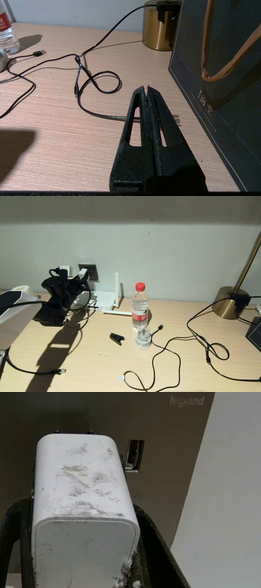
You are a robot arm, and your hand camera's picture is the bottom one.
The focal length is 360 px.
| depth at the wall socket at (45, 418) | 0.126 m |
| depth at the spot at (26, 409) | 0.123 m |
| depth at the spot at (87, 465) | 0.113 m |
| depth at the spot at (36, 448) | 0.131 m |
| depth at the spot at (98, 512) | 0.100 m |
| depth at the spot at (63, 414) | 0.128 m |
